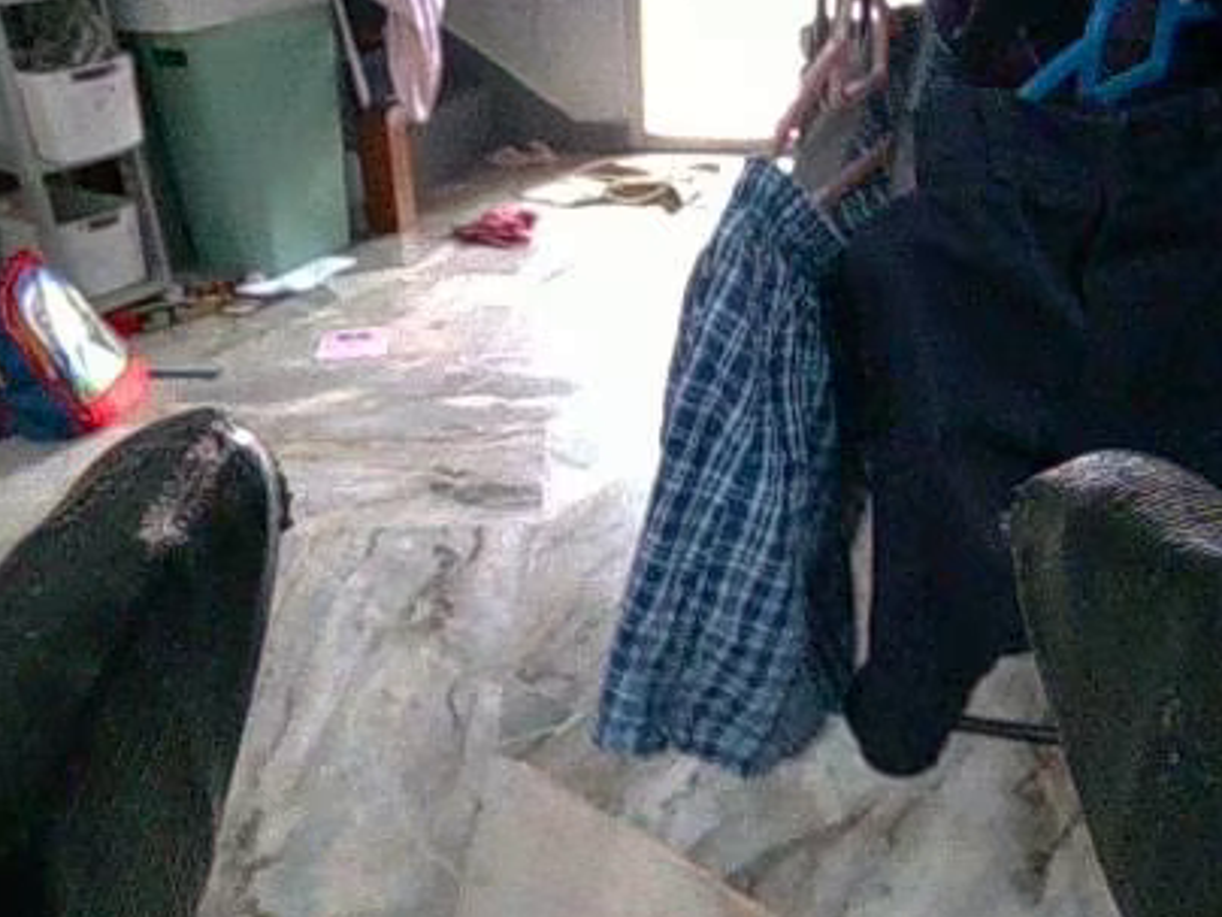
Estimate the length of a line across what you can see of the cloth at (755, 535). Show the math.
True size ≈ 28.1 cm
Opposite edges: (709, 758), (822, 219)
Size in the image = √((822 - 709)² + (758 - 219)²) = 551 px
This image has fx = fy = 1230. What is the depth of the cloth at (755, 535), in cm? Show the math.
Distance from the camera = focal length · true size / size in the image = 1230 · 28.1 / 551 = 62.7 cm
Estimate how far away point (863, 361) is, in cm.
59.6
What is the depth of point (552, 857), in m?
1.119
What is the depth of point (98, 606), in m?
0.069
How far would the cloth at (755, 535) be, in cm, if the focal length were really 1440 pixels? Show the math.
Distance from the camera = focal length · true size / size in the image = 1440 · 28.1 / 551 = 73.4 cm
